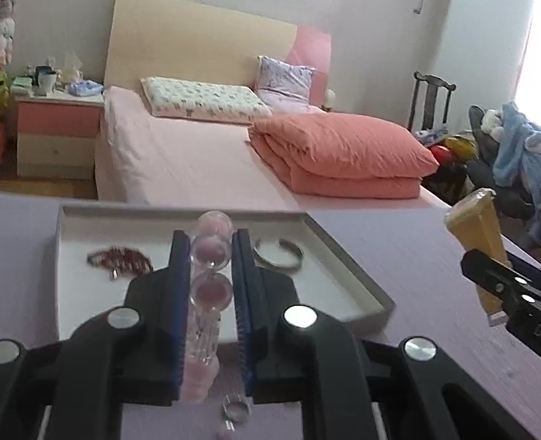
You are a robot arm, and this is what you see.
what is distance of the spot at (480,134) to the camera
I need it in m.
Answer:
2.12
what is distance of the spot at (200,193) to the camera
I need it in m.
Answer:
1.28
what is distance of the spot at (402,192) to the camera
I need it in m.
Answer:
1.64
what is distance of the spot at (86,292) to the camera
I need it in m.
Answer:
0.34
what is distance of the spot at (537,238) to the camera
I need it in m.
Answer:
1.83
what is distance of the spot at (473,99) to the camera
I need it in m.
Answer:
2.72
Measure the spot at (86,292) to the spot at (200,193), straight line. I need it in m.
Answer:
0.95
